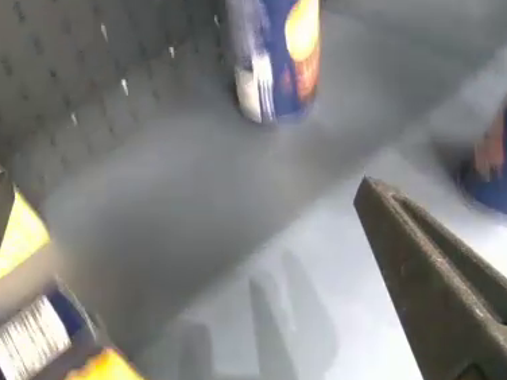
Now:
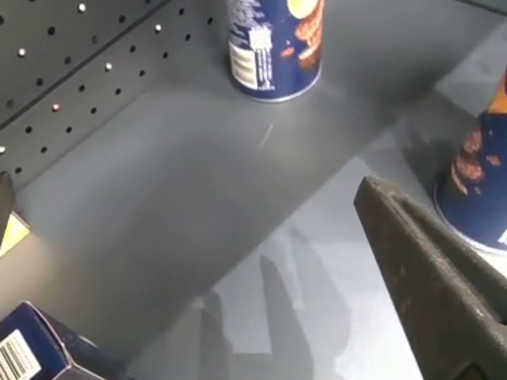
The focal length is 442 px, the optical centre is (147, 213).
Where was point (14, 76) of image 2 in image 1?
[45, 94]
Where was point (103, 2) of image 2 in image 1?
[126, 33]
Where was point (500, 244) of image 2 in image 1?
hidden
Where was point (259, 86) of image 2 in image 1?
[261, 109]
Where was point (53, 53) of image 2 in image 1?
[80, 75]
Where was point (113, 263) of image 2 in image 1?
[125, 264]
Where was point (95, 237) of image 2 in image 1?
[109, 241]
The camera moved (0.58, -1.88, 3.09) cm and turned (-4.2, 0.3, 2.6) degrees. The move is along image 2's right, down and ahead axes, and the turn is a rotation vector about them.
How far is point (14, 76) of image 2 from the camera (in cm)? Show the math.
Same point in image 1: (45, 94)
Lens distortion: small
Corrected for the turn = (45, 94) rotated by (4.2, -0.3, -2.6) degrees = (34, 63)
Parallax in x = 34 - 14 = 20 px
Pixels from centre = 34 - 147 = -113 px
Depth = (focal length · move right - pixels from centre · move ahead) / parallax = (442 · 0.58 - (-113) · 3.09) / 20 = (256.36 - (-349.17)) / 20 = 605.53 / 20 = 30.3 cm
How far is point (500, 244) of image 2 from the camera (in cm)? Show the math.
Same point in image 1: hidden, so can't triangulate
Estimated depth ≈ 22.6 cm
